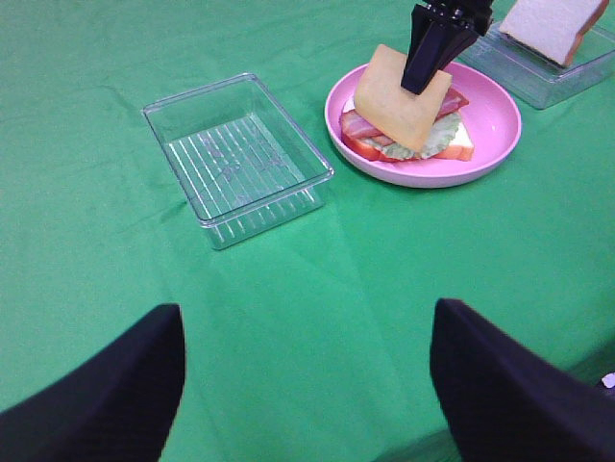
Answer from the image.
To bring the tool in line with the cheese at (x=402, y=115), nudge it right.
